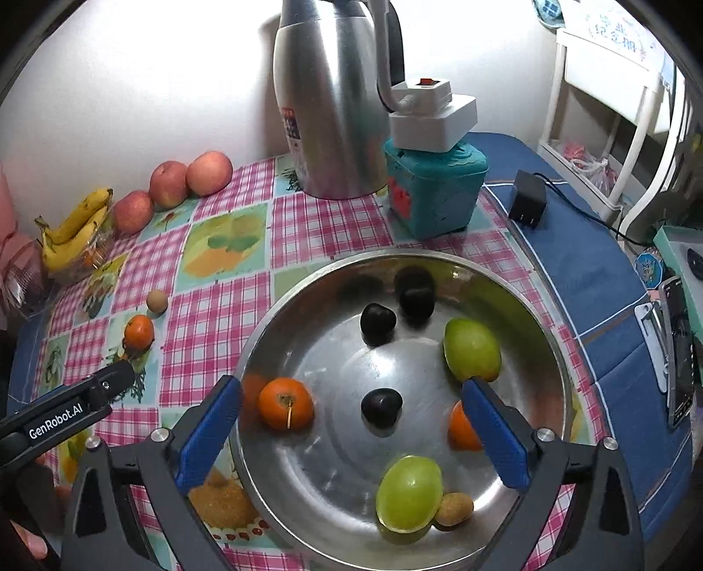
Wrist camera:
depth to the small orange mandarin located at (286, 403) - 156 mm
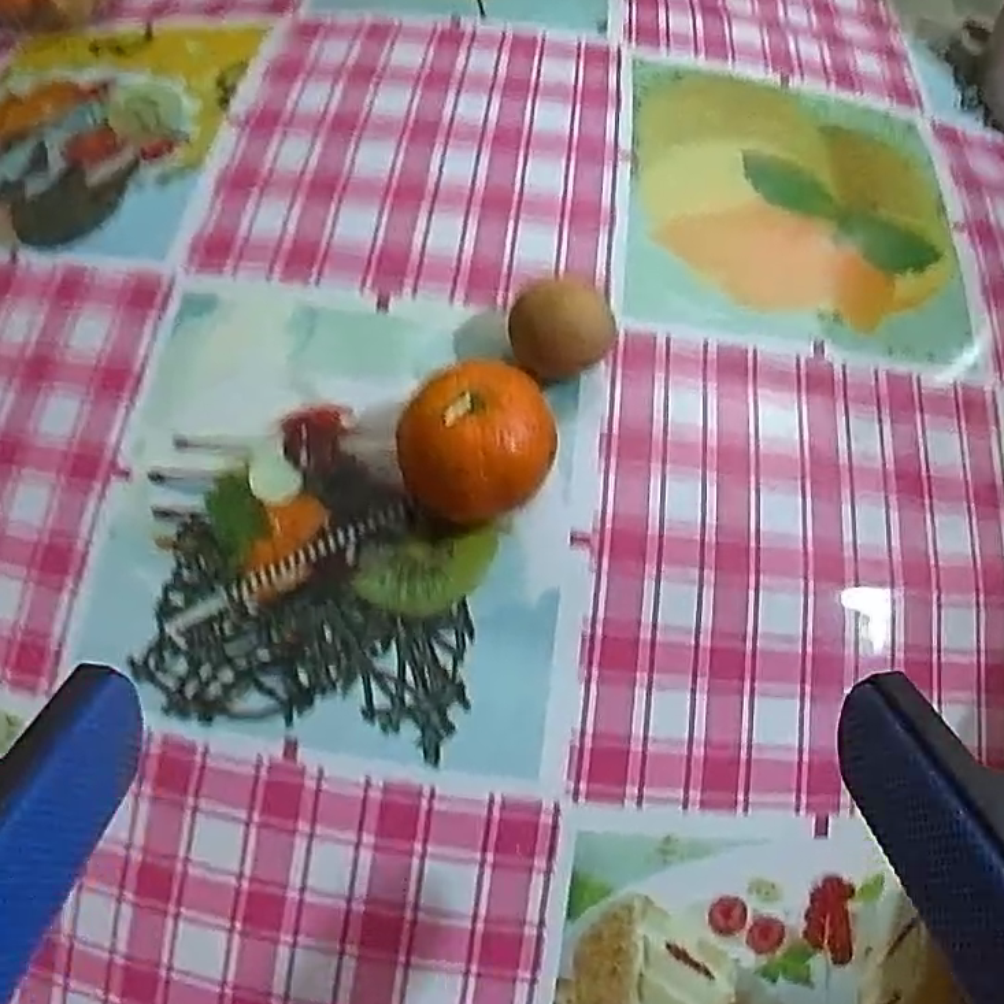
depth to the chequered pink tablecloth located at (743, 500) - 205 mm
